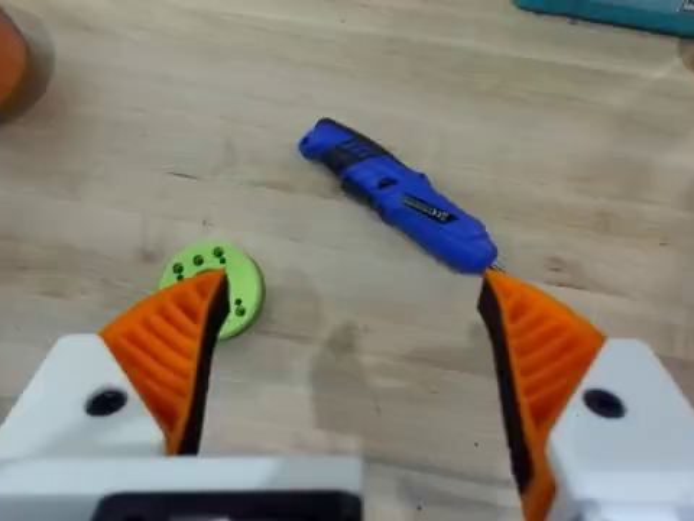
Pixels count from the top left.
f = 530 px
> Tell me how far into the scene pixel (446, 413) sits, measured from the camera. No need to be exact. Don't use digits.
forty-seven centimetres
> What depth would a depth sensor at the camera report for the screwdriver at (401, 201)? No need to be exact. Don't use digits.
forty-seven centimetres
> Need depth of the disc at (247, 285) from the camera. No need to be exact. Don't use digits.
forty-seven centimetres
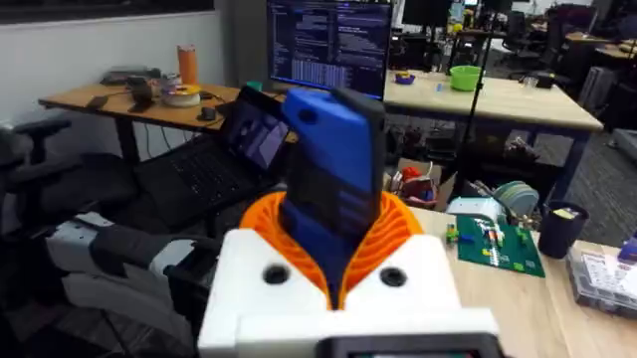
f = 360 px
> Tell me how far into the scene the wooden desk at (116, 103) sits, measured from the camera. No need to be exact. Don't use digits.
one hundred ninety centimetres
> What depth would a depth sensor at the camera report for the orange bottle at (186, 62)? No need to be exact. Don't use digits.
two hundred six centimetres
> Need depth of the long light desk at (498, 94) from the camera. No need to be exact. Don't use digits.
two hundred sixty-eight centimetres
